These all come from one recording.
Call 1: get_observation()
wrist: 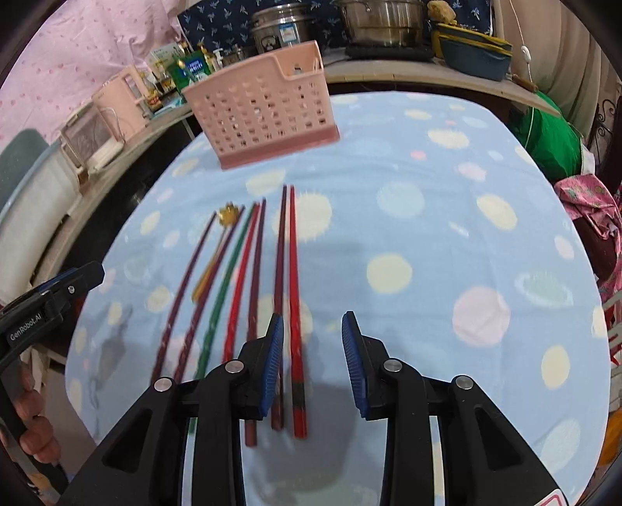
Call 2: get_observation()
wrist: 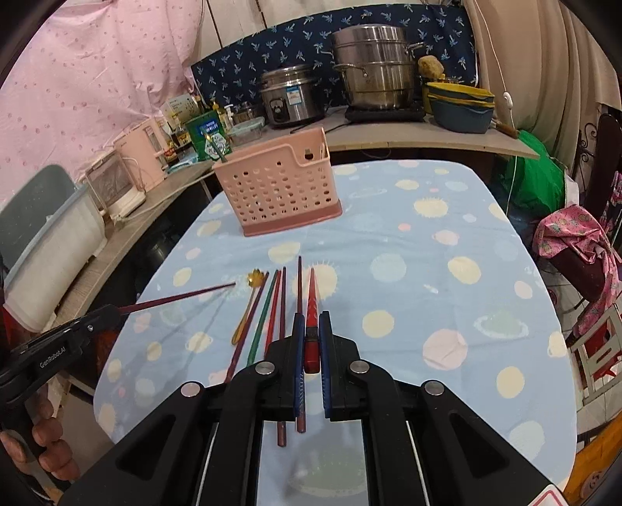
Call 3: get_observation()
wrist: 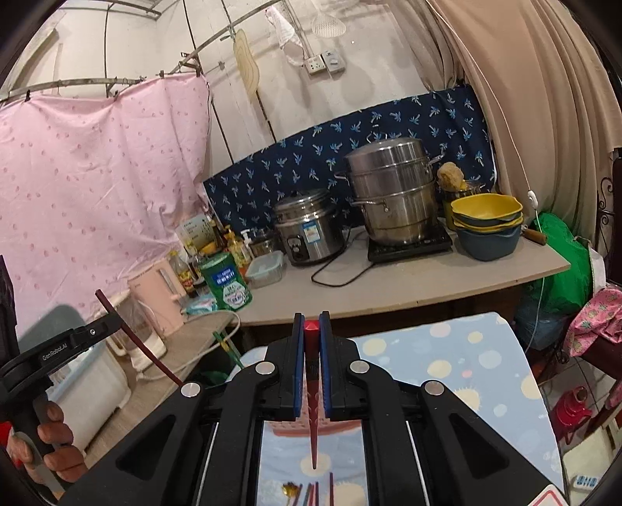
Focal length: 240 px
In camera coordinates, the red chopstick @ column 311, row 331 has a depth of 4.0 in.
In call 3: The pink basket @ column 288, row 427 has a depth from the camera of 13.6 in.
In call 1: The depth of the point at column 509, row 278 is 5.7 in.
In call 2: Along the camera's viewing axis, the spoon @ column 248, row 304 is 12.6 in out.
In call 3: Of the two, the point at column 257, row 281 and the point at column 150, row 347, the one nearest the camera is the point at column 150, row 347.
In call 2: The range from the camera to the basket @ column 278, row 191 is 14.8 in.
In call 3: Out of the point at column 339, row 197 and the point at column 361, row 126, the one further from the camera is the point at column 339, row 197.
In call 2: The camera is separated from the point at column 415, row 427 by 2.3 in.
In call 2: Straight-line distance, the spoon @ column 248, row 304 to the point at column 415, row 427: 11.3 in.
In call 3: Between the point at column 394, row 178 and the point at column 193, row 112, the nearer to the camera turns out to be the point at column 394, row 178.
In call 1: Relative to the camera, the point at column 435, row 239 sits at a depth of 7.2 in.
